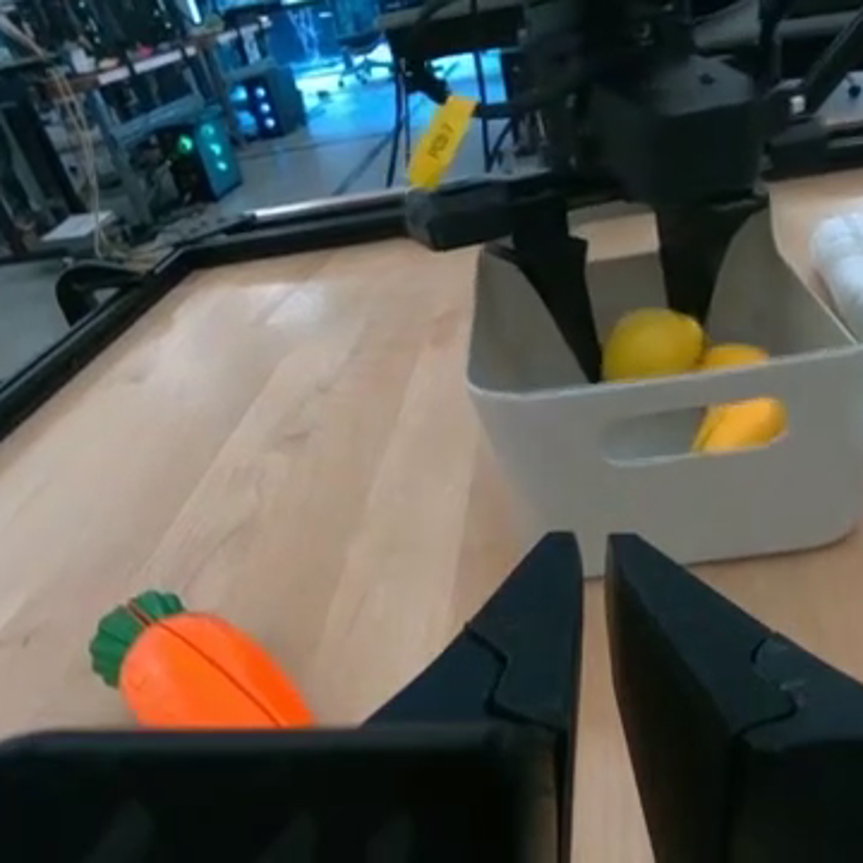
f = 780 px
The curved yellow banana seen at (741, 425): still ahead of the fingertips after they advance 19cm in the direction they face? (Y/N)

N

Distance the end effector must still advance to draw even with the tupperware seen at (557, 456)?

12.9cm

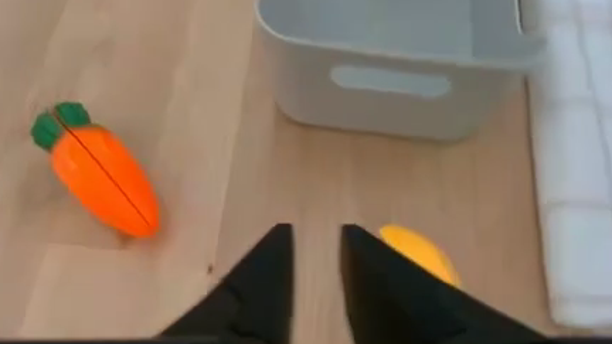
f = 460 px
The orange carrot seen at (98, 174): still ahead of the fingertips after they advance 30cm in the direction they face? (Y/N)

N

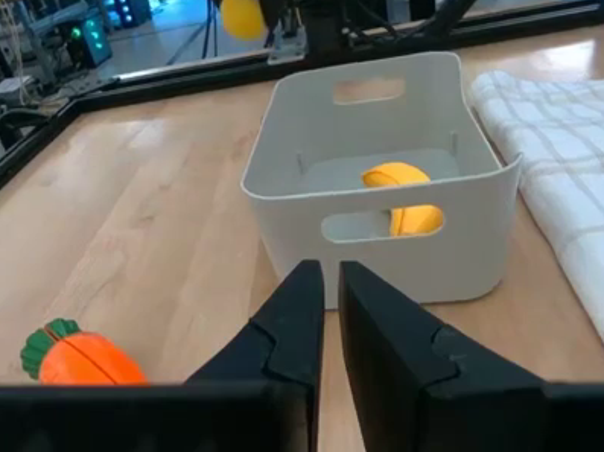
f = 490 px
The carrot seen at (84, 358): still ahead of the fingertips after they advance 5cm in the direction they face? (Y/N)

Y

